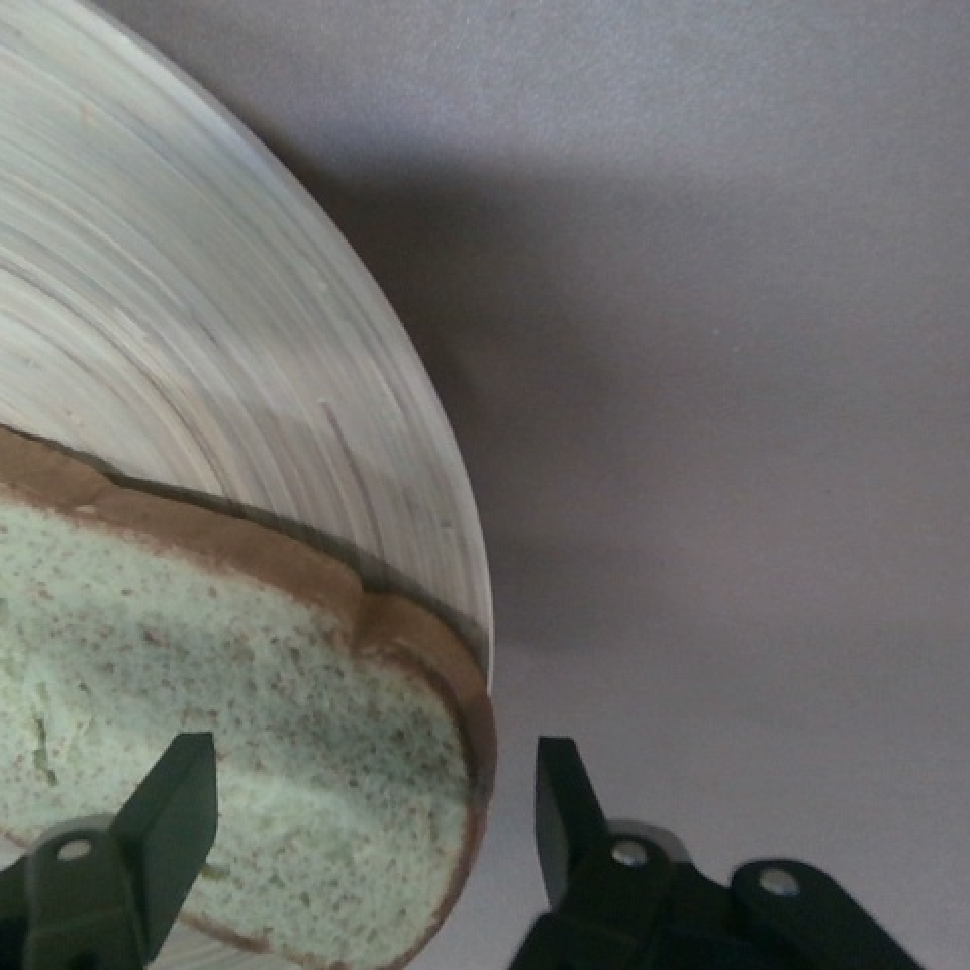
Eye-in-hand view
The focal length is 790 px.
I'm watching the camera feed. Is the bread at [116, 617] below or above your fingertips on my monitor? above
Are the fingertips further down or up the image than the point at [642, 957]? up
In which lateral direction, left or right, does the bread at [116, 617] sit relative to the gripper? left
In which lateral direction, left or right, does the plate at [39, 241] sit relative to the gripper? left
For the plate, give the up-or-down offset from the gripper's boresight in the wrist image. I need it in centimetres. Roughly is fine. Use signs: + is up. 11
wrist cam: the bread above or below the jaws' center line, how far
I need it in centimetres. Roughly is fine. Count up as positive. 3
